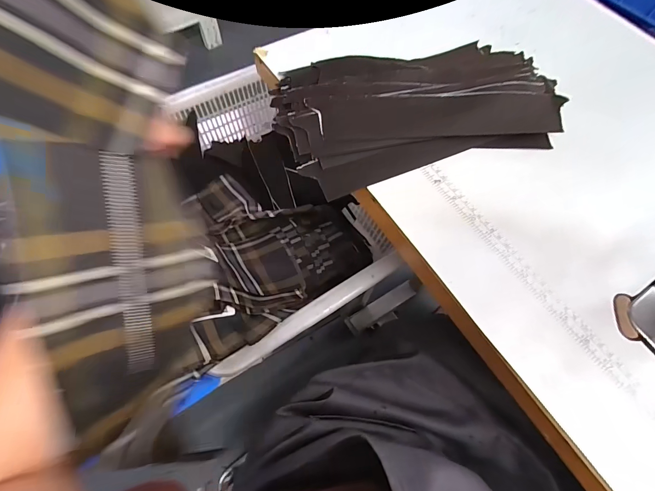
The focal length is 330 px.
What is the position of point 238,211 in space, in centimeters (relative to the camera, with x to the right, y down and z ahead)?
(-14.4, -5.4, 53.7)

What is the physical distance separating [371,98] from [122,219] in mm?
292

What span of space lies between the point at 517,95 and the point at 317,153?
0.246 metres

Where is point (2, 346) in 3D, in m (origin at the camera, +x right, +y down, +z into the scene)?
(-0.194, 0.060, 0.199)

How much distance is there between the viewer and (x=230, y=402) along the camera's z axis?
2.717ft

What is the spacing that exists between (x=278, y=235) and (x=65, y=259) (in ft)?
1.159

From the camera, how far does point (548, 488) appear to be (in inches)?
15.23

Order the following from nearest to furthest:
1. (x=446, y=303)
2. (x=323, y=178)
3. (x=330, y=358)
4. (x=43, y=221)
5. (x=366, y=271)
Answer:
(x=43, y=221) → (x=446, y=303) → (x=323, y=178) → (x=366, y=271) → (x=330, y=358)

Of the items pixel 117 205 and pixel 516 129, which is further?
pixel 516 129

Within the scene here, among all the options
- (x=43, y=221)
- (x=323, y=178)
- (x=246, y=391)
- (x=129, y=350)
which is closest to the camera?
(x=43, y=221)

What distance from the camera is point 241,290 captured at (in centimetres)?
43.5

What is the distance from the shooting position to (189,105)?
58.5 cm

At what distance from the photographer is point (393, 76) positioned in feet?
1.299

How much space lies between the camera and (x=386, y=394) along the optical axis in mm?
418

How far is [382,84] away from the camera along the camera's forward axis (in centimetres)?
39.4

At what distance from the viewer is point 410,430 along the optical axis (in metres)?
0.393

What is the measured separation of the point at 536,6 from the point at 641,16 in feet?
2.501

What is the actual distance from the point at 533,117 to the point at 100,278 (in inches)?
18.51

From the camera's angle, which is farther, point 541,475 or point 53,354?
point 541,475

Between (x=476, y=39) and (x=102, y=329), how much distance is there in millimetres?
562

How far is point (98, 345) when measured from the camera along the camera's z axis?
0.743ft

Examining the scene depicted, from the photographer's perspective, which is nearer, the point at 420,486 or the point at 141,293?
the point at 420,486

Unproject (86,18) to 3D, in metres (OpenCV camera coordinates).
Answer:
(-0.139, -0.131, 0.192)
